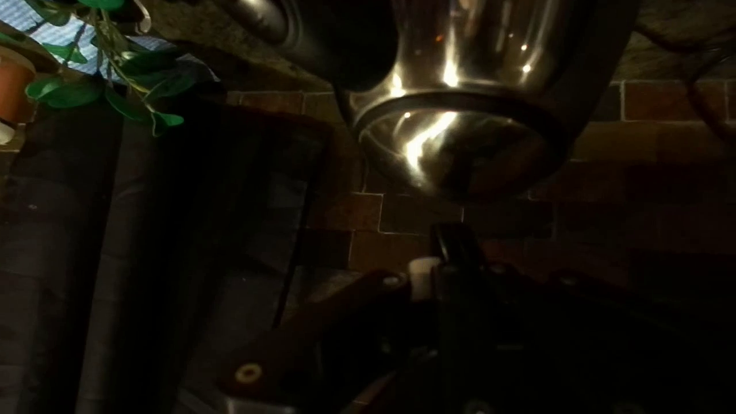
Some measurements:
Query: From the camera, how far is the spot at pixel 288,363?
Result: Approximately 0.088 m
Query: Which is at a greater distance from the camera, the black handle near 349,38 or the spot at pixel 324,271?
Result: The spot at pixel 324,271
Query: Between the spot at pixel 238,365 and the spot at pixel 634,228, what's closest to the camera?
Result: The spot at pixel 238,365
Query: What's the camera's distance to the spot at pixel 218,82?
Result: Approximately 0.593 m
